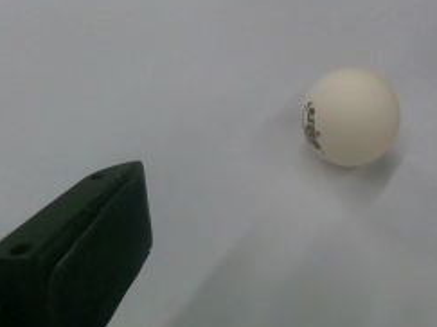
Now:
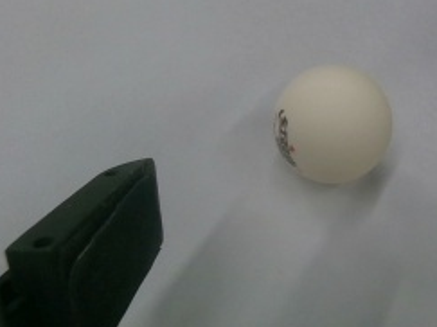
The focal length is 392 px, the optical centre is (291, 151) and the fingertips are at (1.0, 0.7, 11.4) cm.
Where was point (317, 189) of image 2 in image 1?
[336, 172]
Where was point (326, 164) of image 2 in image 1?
[346, 146]
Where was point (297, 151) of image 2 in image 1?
[322, 136]
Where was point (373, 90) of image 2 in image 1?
[385, 89]
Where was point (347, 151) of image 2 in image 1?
[364, 136]
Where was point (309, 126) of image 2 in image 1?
[332, 116]
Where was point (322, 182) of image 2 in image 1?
[342, 165]
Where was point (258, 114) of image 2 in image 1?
[285, 112]
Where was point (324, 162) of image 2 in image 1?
[344, 145]
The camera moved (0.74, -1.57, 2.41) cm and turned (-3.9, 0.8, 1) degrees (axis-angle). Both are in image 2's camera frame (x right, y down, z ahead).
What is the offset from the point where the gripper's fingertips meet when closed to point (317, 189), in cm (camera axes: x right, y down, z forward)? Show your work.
In image 1: (336, 172)
Lens distortion: small
Corrected for the turn = (336, 172) rotated by (3.9, -0.8, -1) degrees = (331, 145)
Disparity in y = 145 - 189 = -44 px
Pixels from centre = 145 - 151 = -6 px
Depth = (focal length * move down - pixels from centre * move ahead) / disparity = (392 * (-1.57) - (-6) * 2.41) / (-44) = (-615.44 - (-14.46)) / (-44) = -600.98 / (-44) = 13.7 cm
Right of the camera = (x - centre x) * depth / focal length = (317 - 291) * 13.7 / 392 = 0.9 cm
Down from the camera = (y - centre y) * depth / focal length = (189 - 151) * 13.7 / 392 = 1.3 cm
Offset = (right, down, depth) - fingertips = (0.9, 1.3, 13.7) - (1.0, 0.7, 11.4) = (-0.1, 0.6, 2.3) cm
If I closed now, would that point be between the fingertips? no
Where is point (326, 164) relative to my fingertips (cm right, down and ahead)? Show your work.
In image 1: (346, 146)
Lens distortion: small
Corrected for the turn = (346, 146) rotated by (3.9, -0.8, -1) degrees = (340, 118)
Disparity in y = 118 - 164 = -46 px
Pixels from centre = 118 - 151 = -33 px
Depth = (focal length * move down - pixels from centre * move ahead) / disparity = (392 * (-1.57) - (-33) * 2.41) / (-46) = (-615.44 - (-79.53)) / (-46) = -535.91 / (-46) = 11.7 cm
Right of the camera = (x - centre x) * depth / focal length = (326 - 291) * 11.7 / 392 = 1.0 cm
Down from the camera = (y - centre y) * depth / focal length = (164 - 151) * 11.7 / 392 = 0.4 cm
Offset = (right, down, depth) - fingertips = (1.0, 0.4, 11.7) - (1.0, 0.7, 11.4) = (0.0, -0.3, 0.3) cm
If I closed now, would that point be between the fingertips? yes
